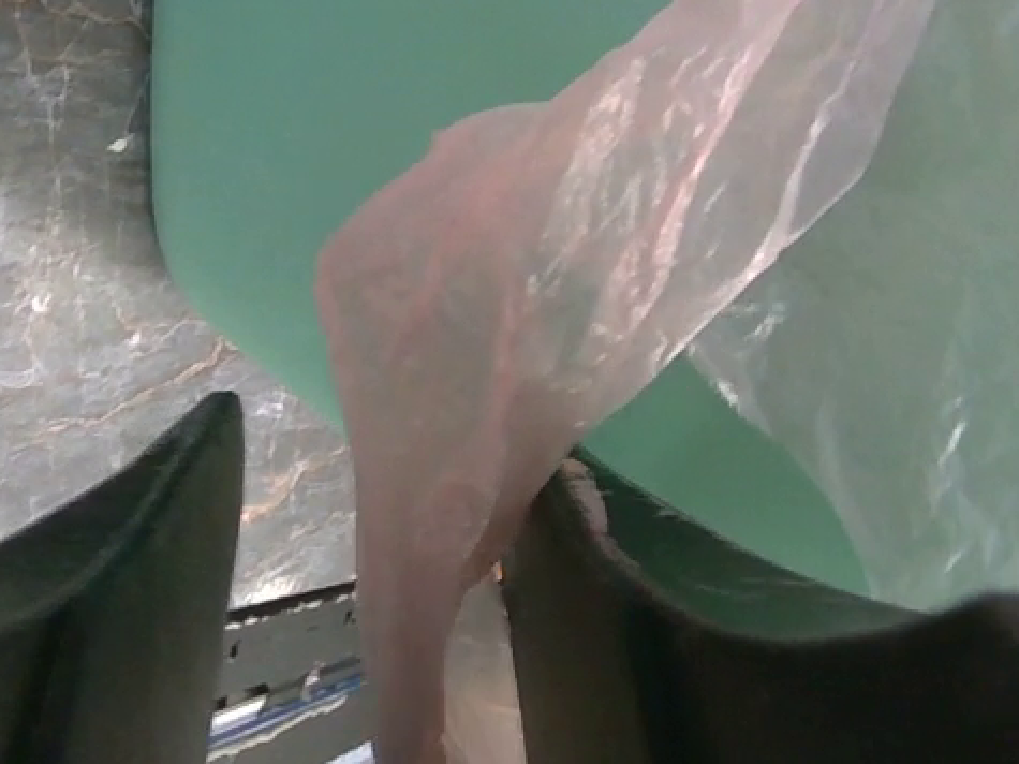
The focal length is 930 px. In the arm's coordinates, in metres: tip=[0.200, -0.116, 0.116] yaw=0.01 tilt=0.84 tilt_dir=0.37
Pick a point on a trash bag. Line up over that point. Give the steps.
Trash bag: pixel (533, 267)
Spot straight below the gripper: (18, 181)
Error right in the picture: about 0.001 m
Error up in the picture: about 0.038 m (measured in the arm's xy plane; from this camera angle, the point appears below the landing spot)
Picture right, in the arm's axes = (cos(yaw), sin(yaw)) = (cos(0.01), sin(0.01)) = (1.000, 0.010)
Picture up, in the arm's axes = (-sin(yaw), cos(yaw)) = (-0.010, 1.000)
Move = error right * picture right + error up * picture up = 0.001 * (1.000, 0.010) + 0.038 * (-0.010, 1.000) = (0.001, 0.038) m
Goal = tip + move = (0.200, -0.116) + (0.001, 0.038) = (0.201, -0.078) m
Length of the move = sqrt(0.001^2 + 0.038^2) = 0.038 m
Already lined up (within 0.02 m)? 0.038 >= 0.02, so no
